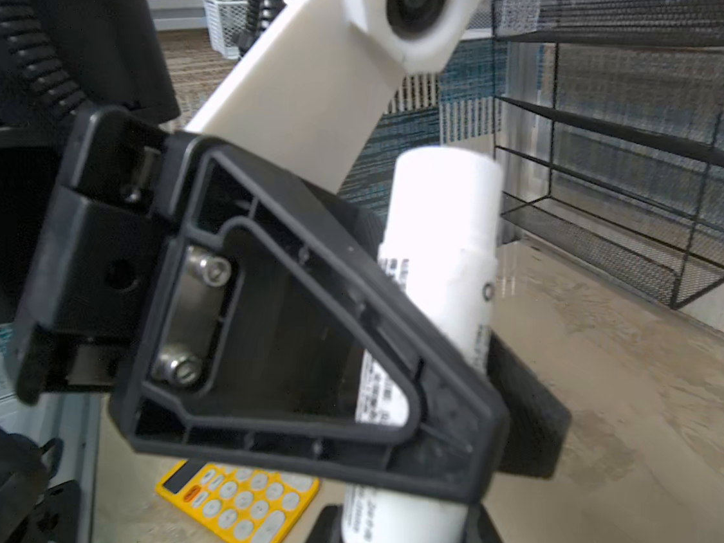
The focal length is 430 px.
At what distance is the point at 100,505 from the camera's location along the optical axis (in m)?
0.437

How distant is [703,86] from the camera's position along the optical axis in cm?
49.9

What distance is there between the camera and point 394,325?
0.073m

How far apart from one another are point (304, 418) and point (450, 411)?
3.2 centimetres

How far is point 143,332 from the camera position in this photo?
0.103m

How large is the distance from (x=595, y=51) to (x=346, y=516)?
2.383ft

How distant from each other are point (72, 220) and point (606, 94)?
70.8 centimetres

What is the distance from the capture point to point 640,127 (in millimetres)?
580

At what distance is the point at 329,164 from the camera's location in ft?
0.478

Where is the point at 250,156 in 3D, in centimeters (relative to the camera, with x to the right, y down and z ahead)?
(-2.5, -2.4, 10.3)

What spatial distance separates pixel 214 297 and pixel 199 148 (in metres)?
0.031

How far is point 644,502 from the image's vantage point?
1.166ft

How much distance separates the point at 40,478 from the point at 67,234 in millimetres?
334

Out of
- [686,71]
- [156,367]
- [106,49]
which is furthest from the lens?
[686,71]

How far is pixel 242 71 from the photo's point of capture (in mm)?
120

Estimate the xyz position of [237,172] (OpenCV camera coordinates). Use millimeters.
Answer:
(-26, -19, 95)

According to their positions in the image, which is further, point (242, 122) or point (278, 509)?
point (278, 509)

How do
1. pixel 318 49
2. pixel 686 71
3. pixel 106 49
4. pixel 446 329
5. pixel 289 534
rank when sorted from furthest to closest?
pixel 686 71 → pixel 289 534 → pixel 106 49 → pixel 318 49 → pixel 446 329

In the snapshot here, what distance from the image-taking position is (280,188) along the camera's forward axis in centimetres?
9.6

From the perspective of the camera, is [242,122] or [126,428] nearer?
[126,428]

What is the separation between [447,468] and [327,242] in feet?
0.142

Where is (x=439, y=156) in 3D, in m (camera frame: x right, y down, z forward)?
(0.014, -0.019, 0.078)

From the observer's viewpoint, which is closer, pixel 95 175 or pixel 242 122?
pixel 95 175
